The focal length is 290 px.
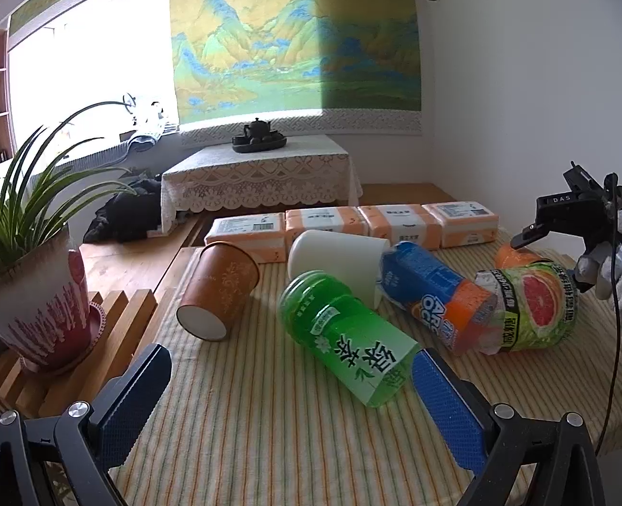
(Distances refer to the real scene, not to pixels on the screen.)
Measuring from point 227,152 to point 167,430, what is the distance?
1257 millimetres

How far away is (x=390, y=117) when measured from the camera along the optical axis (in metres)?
1.629

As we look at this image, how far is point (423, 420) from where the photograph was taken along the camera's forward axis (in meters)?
0.192

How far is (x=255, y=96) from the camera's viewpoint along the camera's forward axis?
1.516 meters

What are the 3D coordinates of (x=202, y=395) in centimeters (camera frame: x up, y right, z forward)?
(-12.2, -9.2, 21.9)

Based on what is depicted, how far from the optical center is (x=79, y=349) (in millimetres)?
260

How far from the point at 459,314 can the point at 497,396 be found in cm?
8.6

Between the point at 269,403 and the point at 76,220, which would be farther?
the point at 76,220

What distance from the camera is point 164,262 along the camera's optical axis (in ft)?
3.494

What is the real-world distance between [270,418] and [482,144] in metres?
1.500

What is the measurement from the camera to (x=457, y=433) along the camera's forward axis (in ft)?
0.229

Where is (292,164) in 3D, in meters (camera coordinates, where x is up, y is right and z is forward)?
(0.323, -0.065, 1.034)

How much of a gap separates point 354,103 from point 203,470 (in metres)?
1.793

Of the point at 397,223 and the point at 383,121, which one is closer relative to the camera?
the point at 397,223

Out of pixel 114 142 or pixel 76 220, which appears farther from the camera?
pixel 76 220

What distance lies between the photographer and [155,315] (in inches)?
13.58

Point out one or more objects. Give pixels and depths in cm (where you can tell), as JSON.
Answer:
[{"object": "blue-and-orange bottle", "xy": [434, 298], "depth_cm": 24.9}, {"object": "white cup", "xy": [334, 260], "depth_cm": 29.4}, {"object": "grapefruit-label bottle", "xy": [534, 307], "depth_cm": 19.7}, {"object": "green tea bottle", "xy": [348, 336], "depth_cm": 20.5}, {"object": "potted spider plant", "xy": [19, 269]}]

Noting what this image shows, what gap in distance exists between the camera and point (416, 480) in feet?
0.486
